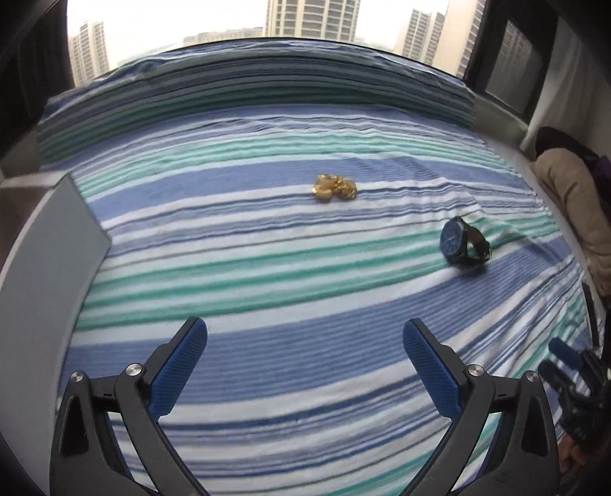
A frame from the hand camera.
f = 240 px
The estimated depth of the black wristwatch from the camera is 21 cm.
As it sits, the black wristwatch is 3 cm tall.
